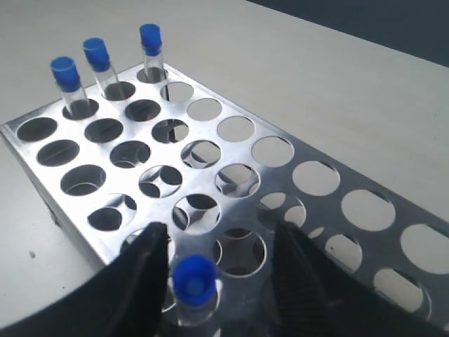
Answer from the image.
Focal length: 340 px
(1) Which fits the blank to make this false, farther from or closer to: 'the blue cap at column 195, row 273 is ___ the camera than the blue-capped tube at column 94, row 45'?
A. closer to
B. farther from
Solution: B
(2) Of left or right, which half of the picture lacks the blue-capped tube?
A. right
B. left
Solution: A
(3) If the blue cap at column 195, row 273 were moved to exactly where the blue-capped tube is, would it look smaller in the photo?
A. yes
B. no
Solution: A
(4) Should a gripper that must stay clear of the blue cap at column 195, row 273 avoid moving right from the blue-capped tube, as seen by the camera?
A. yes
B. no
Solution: A
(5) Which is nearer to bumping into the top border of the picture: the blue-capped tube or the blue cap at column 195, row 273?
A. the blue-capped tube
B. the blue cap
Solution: A
